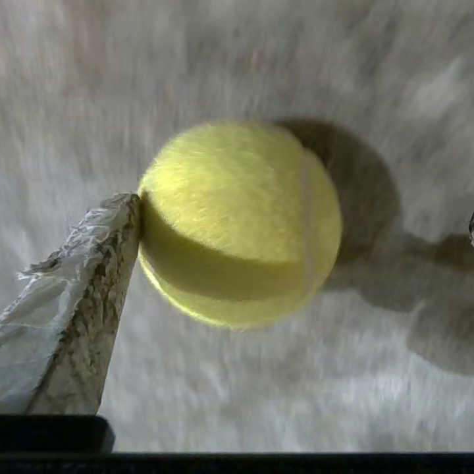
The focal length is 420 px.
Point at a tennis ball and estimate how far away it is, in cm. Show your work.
Pixel: (240, 224)
Endpoints: (142, 226), (342, 222)
Size in the image = √((342 − 142)² + (226 − 222)²) = 200 px
Real size ≈ 5.9 cm
Depth = focal length × real size / size in the image = 420 × 5.9 / 200 = 12.4 cm
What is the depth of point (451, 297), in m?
0.15
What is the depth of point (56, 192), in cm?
21.7
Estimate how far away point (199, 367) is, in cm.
21.9
